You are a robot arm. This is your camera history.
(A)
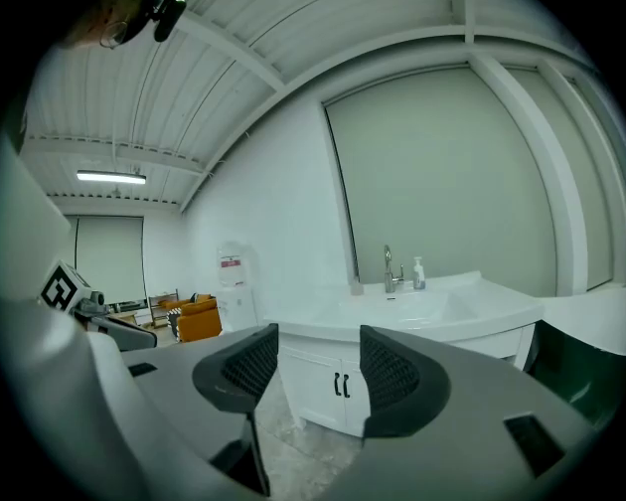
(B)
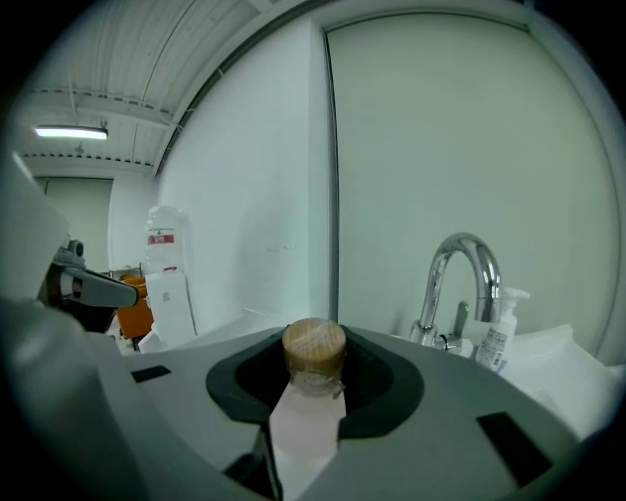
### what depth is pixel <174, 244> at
867 millimetres

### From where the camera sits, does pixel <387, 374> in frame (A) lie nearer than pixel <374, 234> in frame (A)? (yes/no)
yes

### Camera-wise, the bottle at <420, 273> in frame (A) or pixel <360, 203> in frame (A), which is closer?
the bottle at <420, 273> in frame (A)

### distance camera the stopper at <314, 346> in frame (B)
75 millimetres

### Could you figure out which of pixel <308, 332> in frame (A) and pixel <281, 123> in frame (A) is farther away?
pixel <281, 123> in frame (A)

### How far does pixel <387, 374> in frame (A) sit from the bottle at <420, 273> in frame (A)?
753 millimetres

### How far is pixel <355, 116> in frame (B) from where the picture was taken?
444 millimetres

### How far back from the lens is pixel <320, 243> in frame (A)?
1039 millimetres

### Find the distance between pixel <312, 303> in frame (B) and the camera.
388 millimetres

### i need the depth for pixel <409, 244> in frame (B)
384 millimetres

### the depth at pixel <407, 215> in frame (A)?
866 millimetres

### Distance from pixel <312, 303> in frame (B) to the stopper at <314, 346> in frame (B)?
325 millimetres

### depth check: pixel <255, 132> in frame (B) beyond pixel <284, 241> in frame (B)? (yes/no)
yes

